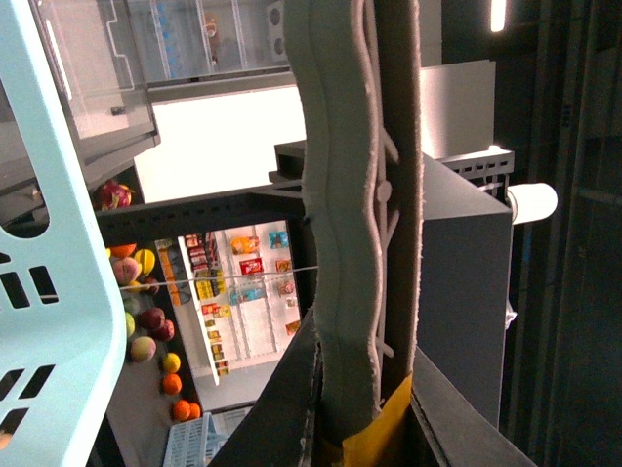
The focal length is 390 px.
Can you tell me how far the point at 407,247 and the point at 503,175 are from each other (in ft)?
2.697

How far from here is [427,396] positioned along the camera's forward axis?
69 mm

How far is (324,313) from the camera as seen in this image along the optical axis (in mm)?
65

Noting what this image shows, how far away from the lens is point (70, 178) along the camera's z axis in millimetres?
204

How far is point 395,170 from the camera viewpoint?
67 millimetres

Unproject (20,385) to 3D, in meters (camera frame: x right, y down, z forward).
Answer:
(-0.152, 0.079, 0.201)

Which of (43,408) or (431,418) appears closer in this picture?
(431,418)

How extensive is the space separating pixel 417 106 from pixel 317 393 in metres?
0.053

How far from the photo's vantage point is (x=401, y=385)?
70mm

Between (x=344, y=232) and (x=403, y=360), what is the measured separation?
1.00 inches

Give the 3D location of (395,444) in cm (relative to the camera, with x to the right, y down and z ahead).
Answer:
(1.5, 3.8, 7.0)

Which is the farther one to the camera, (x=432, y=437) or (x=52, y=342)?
(x=52, y=342)

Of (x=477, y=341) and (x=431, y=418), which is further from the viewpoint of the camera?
(x=477, y=341)

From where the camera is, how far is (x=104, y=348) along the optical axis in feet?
0.722

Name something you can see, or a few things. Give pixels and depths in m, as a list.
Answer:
- light teal basket [57, 291]: 0.225 m

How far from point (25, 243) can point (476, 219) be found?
297 millimetres

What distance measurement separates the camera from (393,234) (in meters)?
0.068

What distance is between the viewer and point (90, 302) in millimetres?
228
